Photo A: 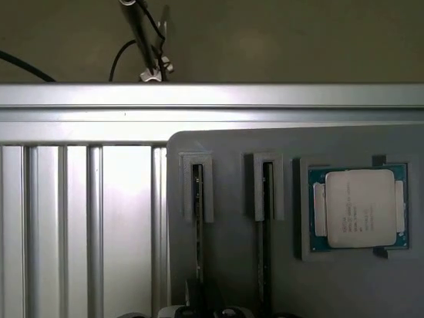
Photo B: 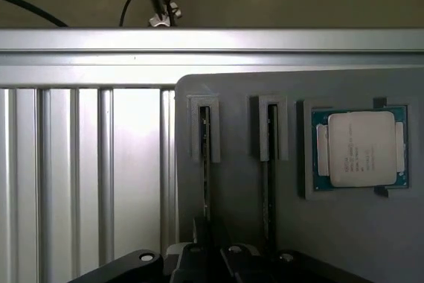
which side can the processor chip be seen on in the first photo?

right

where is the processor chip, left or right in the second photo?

right

